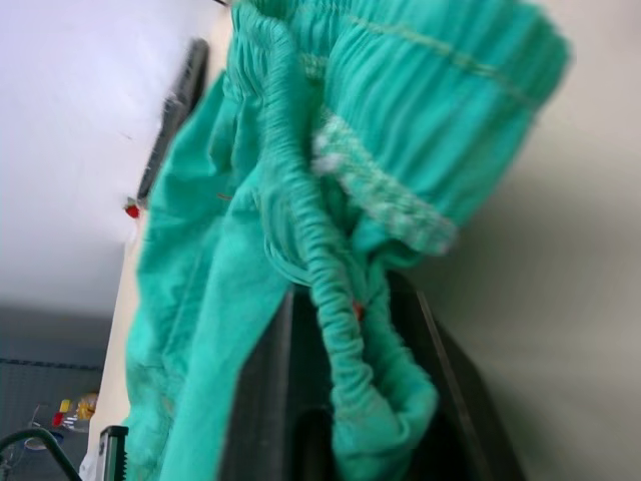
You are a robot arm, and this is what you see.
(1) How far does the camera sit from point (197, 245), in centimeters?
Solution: 15.5 centimeters.
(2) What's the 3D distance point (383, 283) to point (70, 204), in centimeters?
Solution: 90.0 centimeters.
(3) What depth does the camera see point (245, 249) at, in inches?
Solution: 4.1 inches.
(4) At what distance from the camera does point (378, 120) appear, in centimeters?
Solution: 6.4 centimeters.
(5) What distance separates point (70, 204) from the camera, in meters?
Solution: 0.795 meters.
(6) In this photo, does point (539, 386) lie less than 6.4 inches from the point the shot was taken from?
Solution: Yes.
